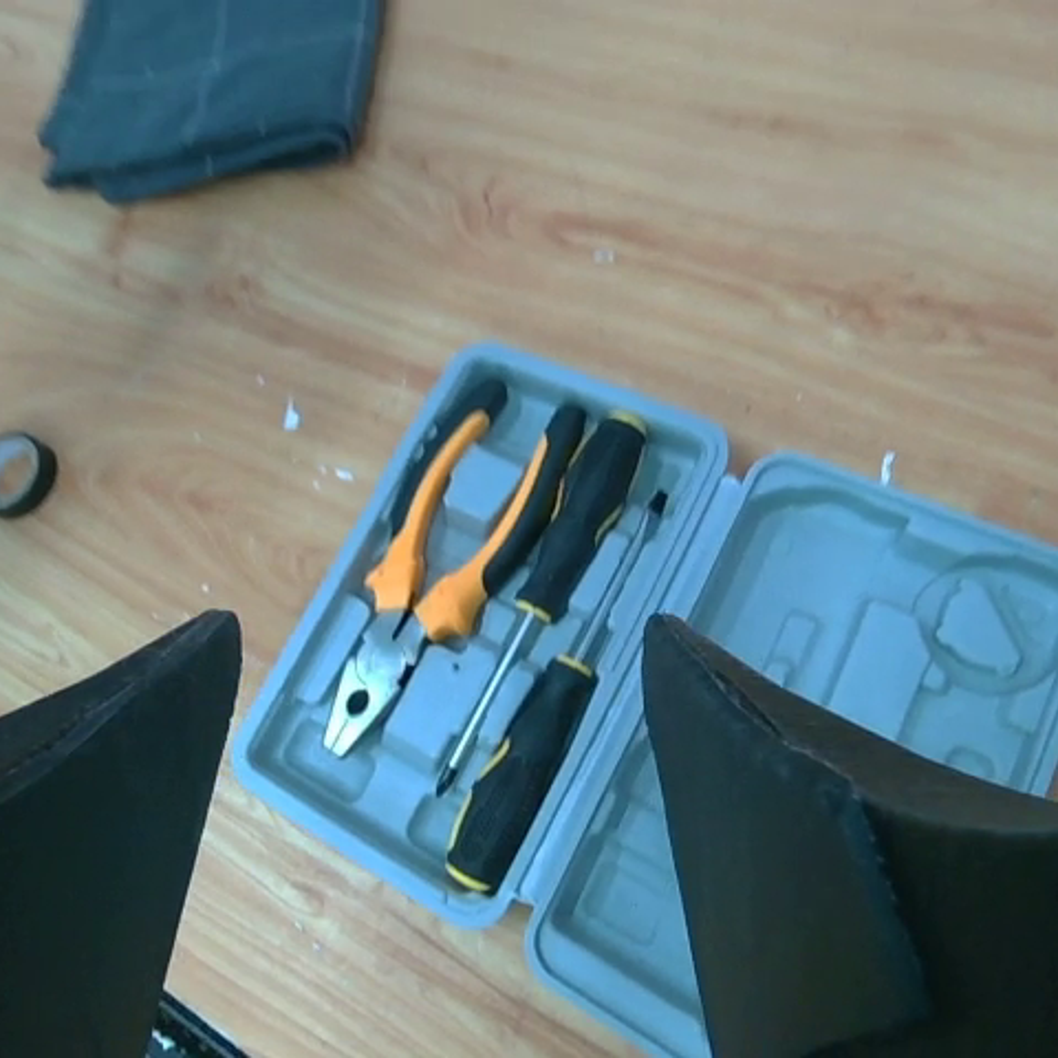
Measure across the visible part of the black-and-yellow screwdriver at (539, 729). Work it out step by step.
Actual span ~ 15.5 cm
Edge pixels: (463, 883), (658, 492)
Span in the image = sqrt((658 - 463)**2 + (883 - 492)**2) = 437 px
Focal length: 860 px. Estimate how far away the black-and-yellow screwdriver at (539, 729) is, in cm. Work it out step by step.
Depth = focal length * actual span / span in the image = 860 * 15.5 / 437 = 30.5 cm
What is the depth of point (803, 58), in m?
0.40
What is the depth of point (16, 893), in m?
0.08
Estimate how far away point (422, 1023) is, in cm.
29.9
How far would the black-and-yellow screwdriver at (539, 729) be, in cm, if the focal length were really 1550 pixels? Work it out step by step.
Depth = focal length * actual span / span in the image = 1550 * 15.5 / 437 = 55.0 cm
